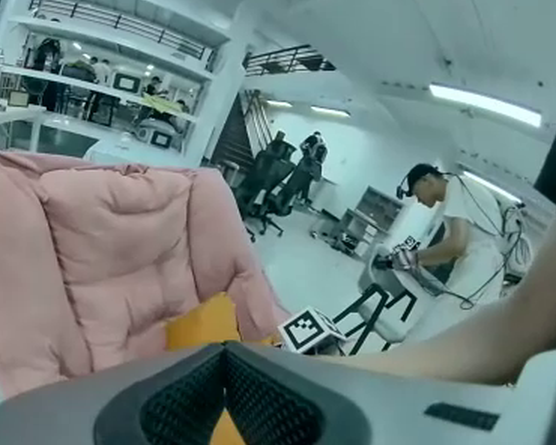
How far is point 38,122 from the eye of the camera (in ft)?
3.370

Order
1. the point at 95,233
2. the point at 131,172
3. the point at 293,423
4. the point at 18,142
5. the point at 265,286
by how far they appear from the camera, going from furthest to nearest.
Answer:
the point at 18,142 > the point at 265,286 > the point at 131,172 > the point at 95,233 > the point at 293,423

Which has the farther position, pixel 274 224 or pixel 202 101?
pixel 274 224

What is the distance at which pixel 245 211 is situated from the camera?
2264mm

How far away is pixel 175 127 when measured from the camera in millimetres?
2146

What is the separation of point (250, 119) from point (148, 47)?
4196 millimetres

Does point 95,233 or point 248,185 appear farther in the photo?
point 248,185

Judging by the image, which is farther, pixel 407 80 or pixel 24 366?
pixel 407 80

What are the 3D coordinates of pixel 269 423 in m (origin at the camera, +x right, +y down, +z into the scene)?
(0.001, 0.078, 0.072)

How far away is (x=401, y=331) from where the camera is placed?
4.099 ft

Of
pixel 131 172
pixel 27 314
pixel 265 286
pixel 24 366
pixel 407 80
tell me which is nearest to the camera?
pixel 24 366

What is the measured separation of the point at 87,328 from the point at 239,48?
274.8 centimetres

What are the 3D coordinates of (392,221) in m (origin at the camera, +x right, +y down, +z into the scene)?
(2.029, -0.028, 3.987)

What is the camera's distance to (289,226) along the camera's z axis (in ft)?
12.654

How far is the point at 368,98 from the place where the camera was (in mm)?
3453

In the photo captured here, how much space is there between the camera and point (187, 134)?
2254mm

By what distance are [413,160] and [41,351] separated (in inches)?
186.47

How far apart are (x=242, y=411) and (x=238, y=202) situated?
2189 millimetres

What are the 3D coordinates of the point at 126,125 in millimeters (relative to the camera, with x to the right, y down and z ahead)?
(-1591, -1111, 2037)

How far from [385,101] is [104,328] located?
4.419 m

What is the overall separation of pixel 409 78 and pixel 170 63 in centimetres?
304.0

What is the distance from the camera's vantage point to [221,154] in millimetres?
4527

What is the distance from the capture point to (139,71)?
1536 mm
